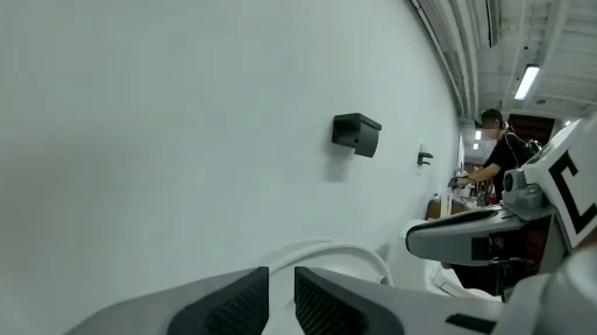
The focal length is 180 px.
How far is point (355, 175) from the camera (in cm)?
72.0
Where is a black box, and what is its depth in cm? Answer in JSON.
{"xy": [356, 133], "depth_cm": 53.5}
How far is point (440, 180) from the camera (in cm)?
204.1
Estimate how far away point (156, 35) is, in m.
0.27
